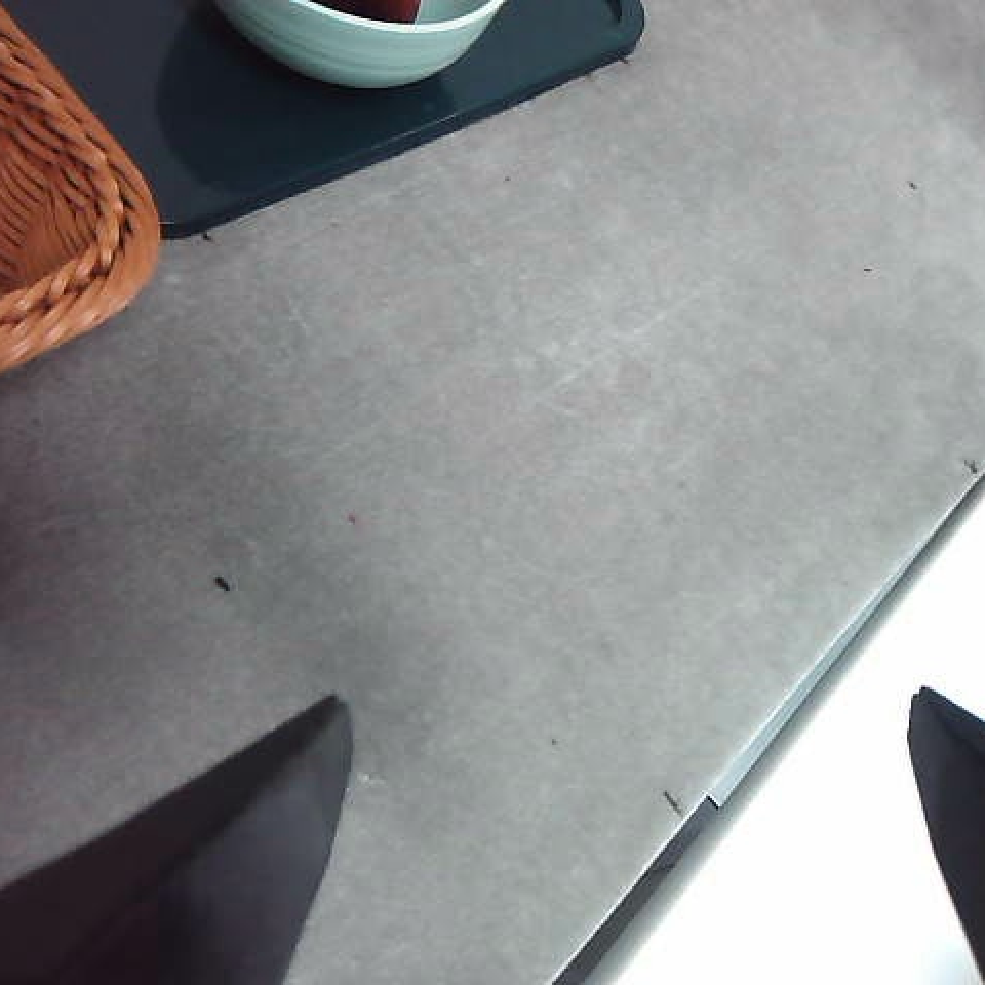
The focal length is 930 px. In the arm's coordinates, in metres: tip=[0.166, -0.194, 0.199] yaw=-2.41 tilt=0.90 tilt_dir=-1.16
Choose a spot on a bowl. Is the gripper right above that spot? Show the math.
Bowl: pixel (333, 46)
Spot straight below the gripper: (409, 865)
Offset right in the picture ≈ -0.061 m
Offset up in the picture ≈ 0.246 m
Picture right, in the arm's axes = (cos(yaw), sin(yaw)) = (cos(-2.41), sin(-2.41)) = (-0.744, -0.668)
Picture up, in the arm's axes = (-sin(yaw), cos(yaw)) = (0.668, -0.744)
Move = offset right × picture right + offset up × picture up = -0.061 × (-0.744, -0.668) + 0.246 × (0.668, -0.744) = (0.210, -0.142) m
Goal = tip + move = (0.166, -0.194) + (0.210, -0.142) = (0.376, -0.336) m
Distance to move = √(0.210² + (-0.142)²) = 0.254 m
Lined up (within 0.02 m)? 0.254 ≥ 0.02, so no
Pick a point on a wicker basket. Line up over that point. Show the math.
Wicker basket: pixel (58, 214)
Spot straight below the gripper: (409, 865)
Offset right in the picture ≈ -0.120 m
Offset up in the picture ≈ 0.154 m
Picture right, in the arm's axes = (cos(yaw), sin(yaw)) = (cos(-2.41), sin(-2.41)) = (-0.744, -0.668)
Picture up, in the arm's axes = (-sin(yaw), cos(yaw)) = (0.668, -0.744)
Move = offset right × picture right + offset up × picture up = -0.120 × (-0.744, -0.668) + 0.154 × (0.668, -0.744) = (0.192, -0.034) m
Goal = tip + move = (0.166, -0.194) + (0.192, -0.034) = (0.358, -0.228) m
Distance to move = √(0.192² + (-0.034)²) = 0.195 m
Already lined up (within 0.02 m)? 0.195 ≥ 0.02, so no
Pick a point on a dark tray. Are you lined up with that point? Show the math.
Dark tray: pixel (228, 132)
Spot straight below the gripper: (409, 865)
Offset right in the picture ≈ -0.092 m
Offset up in the picture ≈ 0.239 m
Picture right, in the arm's axes = (cos(yaw), sin(yaw)) = (cos(-2.41), sin(-2.41)) = (-0.744, -0.668)
Picture up, in the arm's axes = (-sin(yaw), cos(yaw)) = (0.668, -0.744)
Move = offset right × picture right + offset up × picture up = -0.092 × (-0.744, -0.668) + 0.239 × (0.668, -0.744) = (0.228, -0.116) m
Goal = tip + move = (0.166, -0.194) + (0.228, -0.116) = (0.394, -0.310) m
Distance to move = √(0.228² + (-0.116)²) = 0.256 m
Lined up (within 0.02 m)? 0.256 ≥ 0.02, so no
